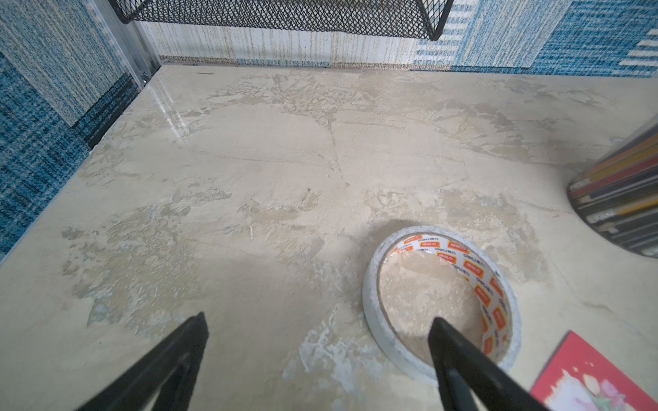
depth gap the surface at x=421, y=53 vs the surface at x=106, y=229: 17.8 cm.
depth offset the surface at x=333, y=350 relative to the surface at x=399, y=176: -8.4 cm.
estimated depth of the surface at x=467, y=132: 27.1 cm.
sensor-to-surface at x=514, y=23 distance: 34.1 cm.
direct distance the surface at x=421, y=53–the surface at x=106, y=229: 45.7 cm.
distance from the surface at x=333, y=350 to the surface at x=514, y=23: 47.8 cm.
